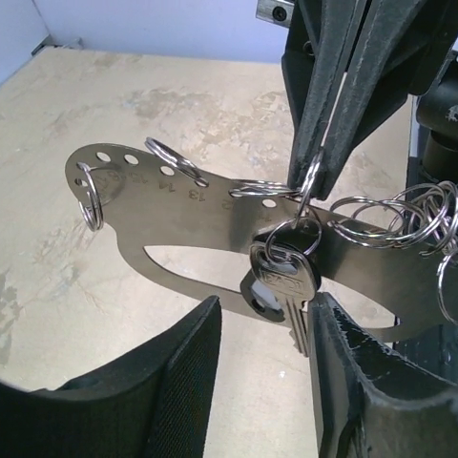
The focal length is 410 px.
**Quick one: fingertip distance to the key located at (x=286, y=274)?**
~1.8 cm.

